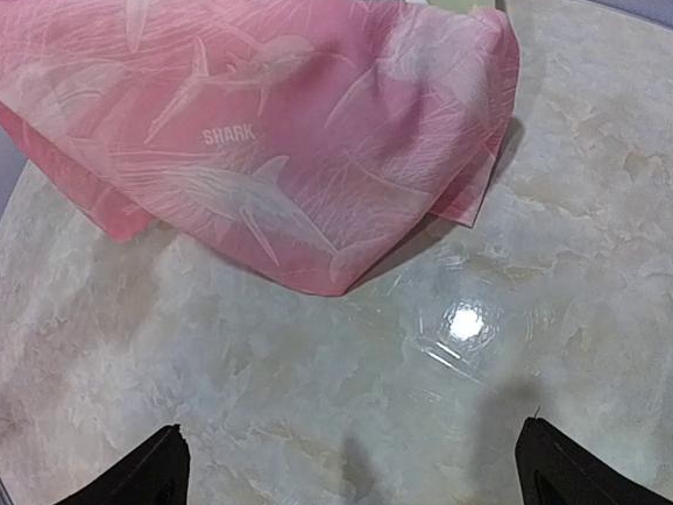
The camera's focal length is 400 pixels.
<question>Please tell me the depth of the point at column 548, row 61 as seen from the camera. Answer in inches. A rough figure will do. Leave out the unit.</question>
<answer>9</answer>
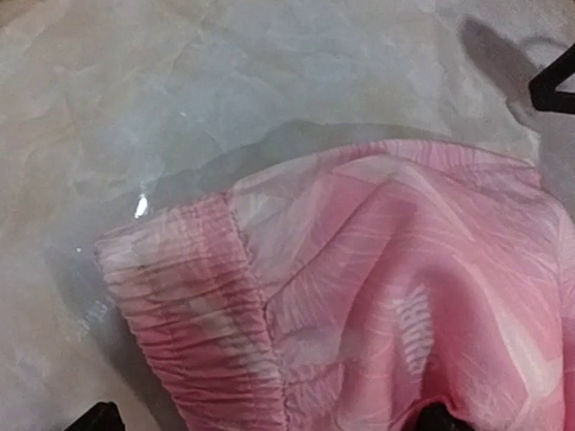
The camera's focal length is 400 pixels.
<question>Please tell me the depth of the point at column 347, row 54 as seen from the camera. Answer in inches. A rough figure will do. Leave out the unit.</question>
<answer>7</answer>
